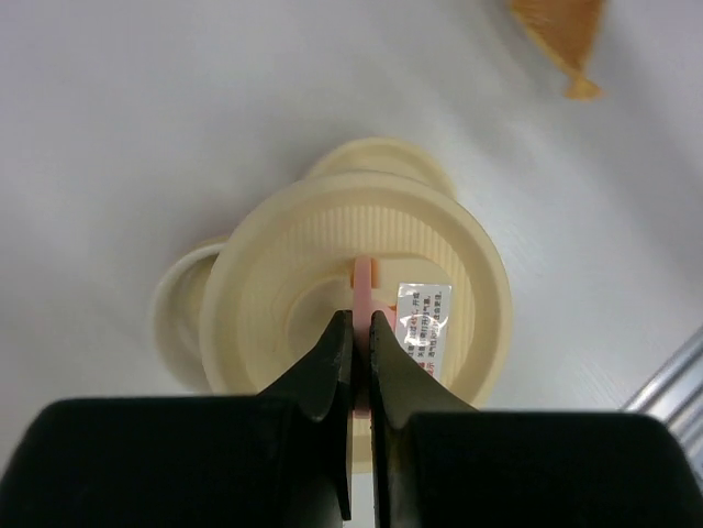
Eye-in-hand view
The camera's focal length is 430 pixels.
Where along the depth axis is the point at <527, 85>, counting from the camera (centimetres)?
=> 36.2
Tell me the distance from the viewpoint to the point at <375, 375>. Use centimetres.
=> 8.9
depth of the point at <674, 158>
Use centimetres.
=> 39.0
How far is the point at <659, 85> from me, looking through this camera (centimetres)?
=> 38.1
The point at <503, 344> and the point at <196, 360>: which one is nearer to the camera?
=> point at <503, 344>
